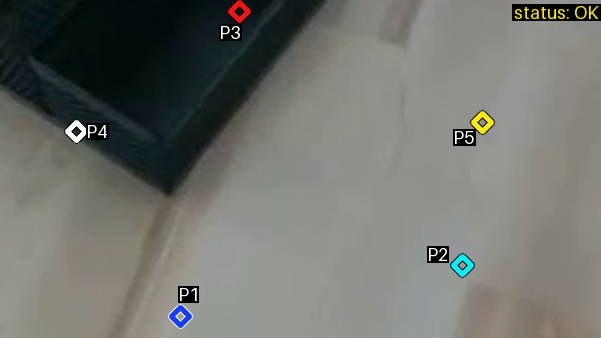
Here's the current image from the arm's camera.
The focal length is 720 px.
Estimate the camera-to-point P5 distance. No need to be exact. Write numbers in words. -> Ten inches
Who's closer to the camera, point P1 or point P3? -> Point P1
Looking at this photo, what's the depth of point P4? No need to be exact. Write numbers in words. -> Nine inches
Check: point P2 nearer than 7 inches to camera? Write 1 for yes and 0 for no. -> 0
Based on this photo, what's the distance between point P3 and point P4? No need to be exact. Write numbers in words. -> Three inches
